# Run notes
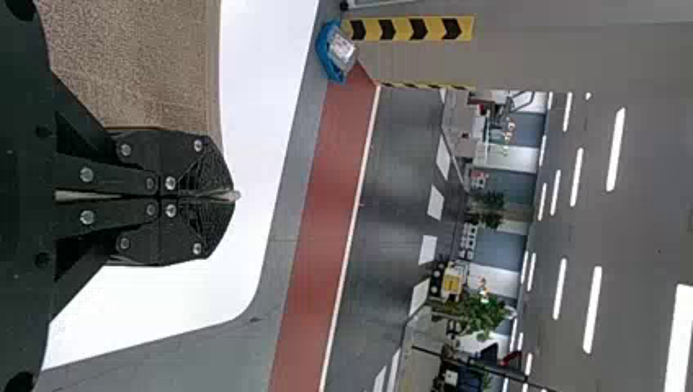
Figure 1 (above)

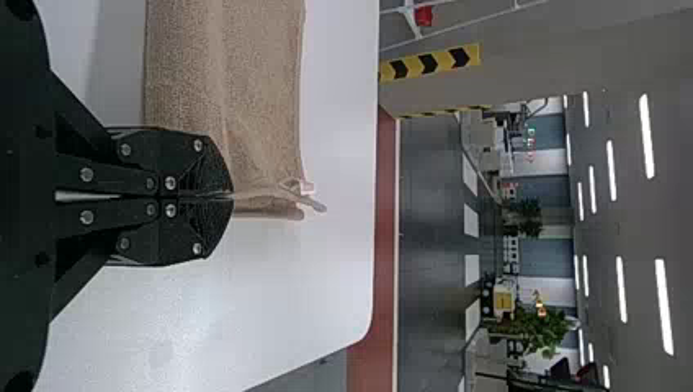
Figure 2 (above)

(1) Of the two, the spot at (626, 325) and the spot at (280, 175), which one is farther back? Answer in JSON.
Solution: {"value": "spot at (626, 325)"}
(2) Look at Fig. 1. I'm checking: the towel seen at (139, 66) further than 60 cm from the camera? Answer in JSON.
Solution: {"value": false}
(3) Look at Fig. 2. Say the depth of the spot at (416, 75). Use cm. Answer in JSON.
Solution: {"value_cm": 225}
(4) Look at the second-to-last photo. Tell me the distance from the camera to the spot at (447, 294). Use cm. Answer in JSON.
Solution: {"value_cm": 804}
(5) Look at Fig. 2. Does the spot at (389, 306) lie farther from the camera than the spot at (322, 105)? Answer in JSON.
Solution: {"value": true}
